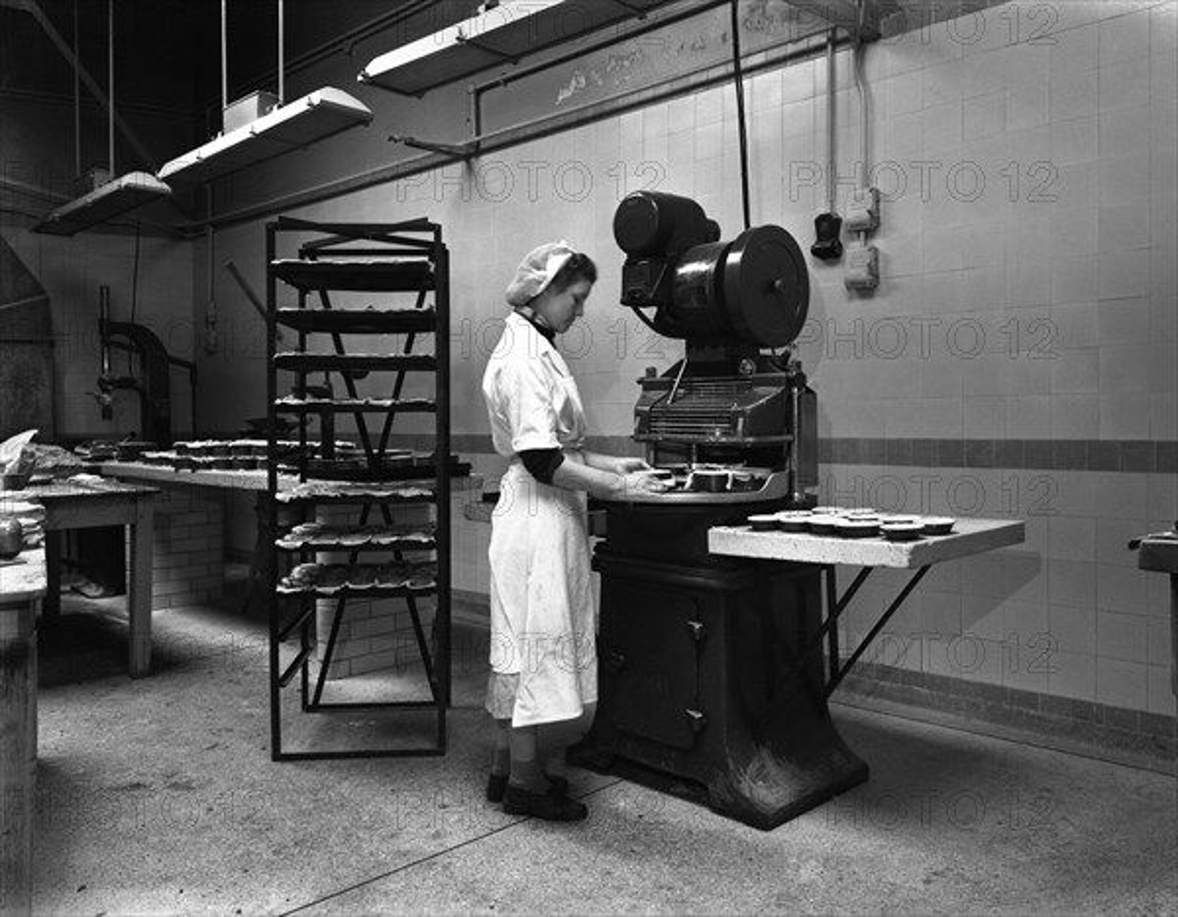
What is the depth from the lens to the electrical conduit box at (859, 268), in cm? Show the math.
Edge pixels: (861, 240), (861, 295)
Actual size across the line of sight ≈ 22.5 cm
Size in pixels = 295 - 240 = 55 px
Focal length ≈ 1000 px
Depth = focal length * actual size / size in pixels = 1000 * 22.5 / 55 = 409.1 cm
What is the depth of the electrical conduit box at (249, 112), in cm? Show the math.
Edge pixels: (222, 121), (277, 97)
Actual size across the line of sight ≈ 29.3 cm
Size in pixels = sqrt((277 - 222)^2 + (121 - 97)^2) = 60 px
Depth = focal length * actual size / size in pixels = 1000 * 29.3 / 60 = 488.3 cm
